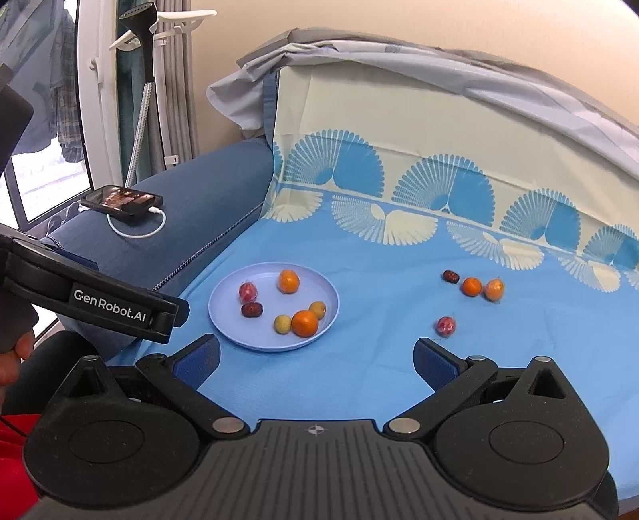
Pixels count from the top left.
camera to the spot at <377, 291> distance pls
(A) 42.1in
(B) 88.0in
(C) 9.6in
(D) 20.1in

D

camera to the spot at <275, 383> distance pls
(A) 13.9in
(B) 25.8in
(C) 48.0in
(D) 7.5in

A

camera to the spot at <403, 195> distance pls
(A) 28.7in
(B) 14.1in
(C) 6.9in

A

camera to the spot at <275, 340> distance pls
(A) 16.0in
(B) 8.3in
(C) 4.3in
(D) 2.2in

A

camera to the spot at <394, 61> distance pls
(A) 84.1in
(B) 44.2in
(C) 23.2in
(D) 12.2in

C

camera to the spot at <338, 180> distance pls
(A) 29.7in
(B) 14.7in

A

